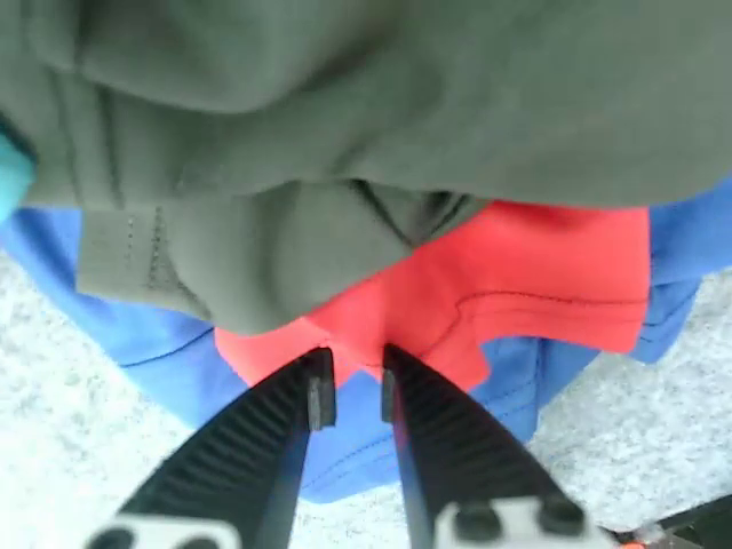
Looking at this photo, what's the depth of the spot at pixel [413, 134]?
8.5 cm
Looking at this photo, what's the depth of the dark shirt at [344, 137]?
8.6 cm
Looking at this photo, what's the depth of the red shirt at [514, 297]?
14.7 cm
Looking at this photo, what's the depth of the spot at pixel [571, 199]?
8.8 cm
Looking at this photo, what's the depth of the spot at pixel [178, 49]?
7.2 cm
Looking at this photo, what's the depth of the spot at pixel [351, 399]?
18.1 cm
